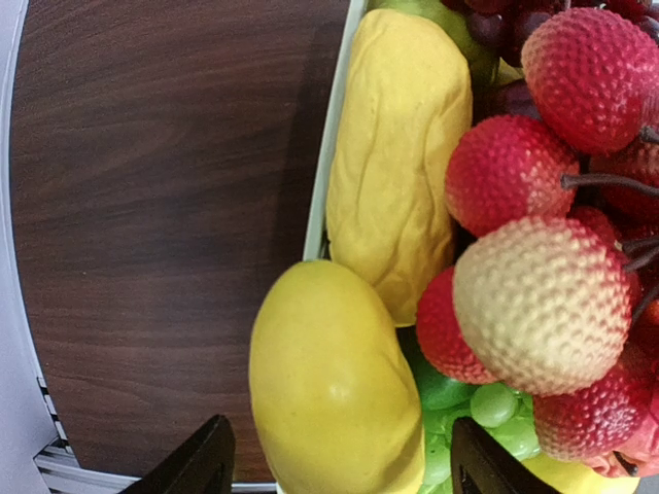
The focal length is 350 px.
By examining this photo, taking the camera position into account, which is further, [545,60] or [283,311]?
[283,311]

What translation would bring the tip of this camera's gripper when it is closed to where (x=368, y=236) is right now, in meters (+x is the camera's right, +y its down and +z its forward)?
(0.008, -0.060, 0.019)

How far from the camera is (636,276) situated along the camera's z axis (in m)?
0.070

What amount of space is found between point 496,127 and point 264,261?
0.166 metres

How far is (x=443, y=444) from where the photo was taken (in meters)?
0.132

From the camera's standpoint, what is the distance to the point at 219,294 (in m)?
0.215

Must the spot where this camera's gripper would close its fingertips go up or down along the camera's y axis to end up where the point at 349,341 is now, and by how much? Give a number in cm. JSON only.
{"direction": "up", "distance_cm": 3.1}

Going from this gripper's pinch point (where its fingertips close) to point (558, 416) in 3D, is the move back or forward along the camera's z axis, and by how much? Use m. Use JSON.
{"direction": "back", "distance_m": 0.024}

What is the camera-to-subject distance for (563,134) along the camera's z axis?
0.220 ft

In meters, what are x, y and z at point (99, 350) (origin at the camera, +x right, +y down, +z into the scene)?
(-0.181, 0.070, 0.213)

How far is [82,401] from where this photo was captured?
21.7 cm

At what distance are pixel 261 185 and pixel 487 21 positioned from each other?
0.512 ft

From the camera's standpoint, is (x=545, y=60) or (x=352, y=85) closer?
(x=545, y=60)

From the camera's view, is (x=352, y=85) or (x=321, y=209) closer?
(x=352, y=85)

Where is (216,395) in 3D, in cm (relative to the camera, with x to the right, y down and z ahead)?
(-8.6, 9.8, 22.2)

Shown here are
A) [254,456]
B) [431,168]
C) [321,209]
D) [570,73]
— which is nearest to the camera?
[570,73]

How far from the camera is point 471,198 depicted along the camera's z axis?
82 millimetres

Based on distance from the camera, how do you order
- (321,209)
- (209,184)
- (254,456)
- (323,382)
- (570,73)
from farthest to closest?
(254,456) > (209,184) > (321,209) > (323,382) > (570,73)

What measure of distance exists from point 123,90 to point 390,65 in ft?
0.660

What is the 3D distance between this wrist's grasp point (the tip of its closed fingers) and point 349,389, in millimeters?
22

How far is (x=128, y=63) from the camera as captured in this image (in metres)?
0.191

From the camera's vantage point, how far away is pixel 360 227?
0.112 metres

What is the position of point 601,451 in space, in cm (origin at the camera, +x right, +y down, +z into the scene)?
(7.1, 5.2, 6.5)

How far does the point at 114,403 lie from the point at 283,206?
20.6 cm

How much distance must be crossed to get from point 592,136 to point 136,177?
0.241m

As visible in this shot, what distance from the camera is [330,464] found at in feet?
0.269

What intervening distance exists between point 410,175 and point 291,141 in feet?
0.403
